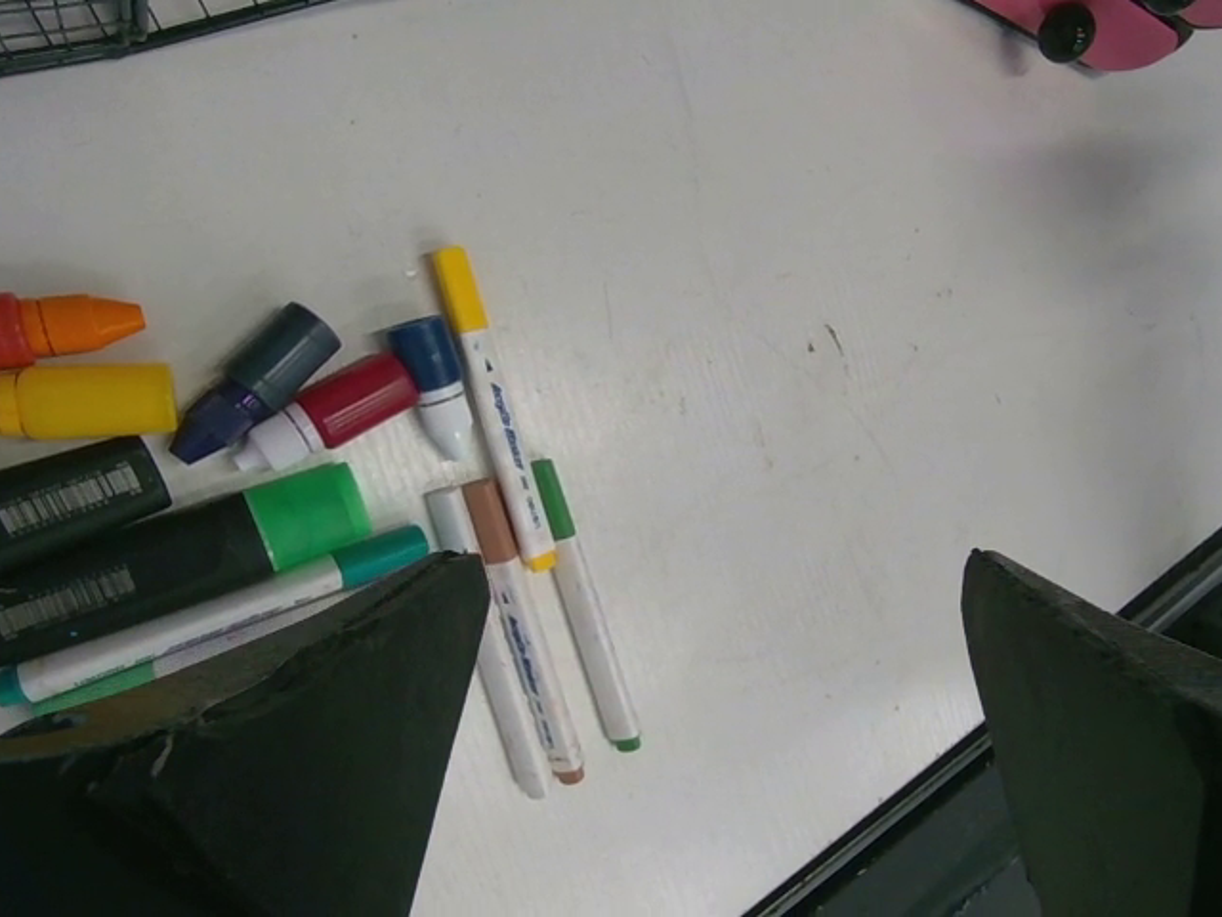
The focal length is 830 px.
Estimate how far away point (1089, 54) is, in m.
0.497
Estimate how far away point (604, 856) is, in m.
0.336
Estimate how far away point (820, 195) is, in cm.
40.4
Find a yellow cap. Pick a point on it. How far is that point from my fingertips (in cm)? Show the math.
Where the fingertips would meet: pixel (719, 570), depth ≈ 14.9 cm
Yellow cap: pixel (455, 272), depth ≈ 29.3 cm
Ahead = object depth - fingertip depth = 29.3 - 14.9 = 14.4 cm
Right of the fingertips ≈ -9.5 cm
Down from the fingertips ≈ -8.7 cm
Total distance = sqrt(ahead^2 + right^2 + down^2) = sqrt(14.4^2 + (-9.5)^2 + (-8.7)^2) = 19.3 cm
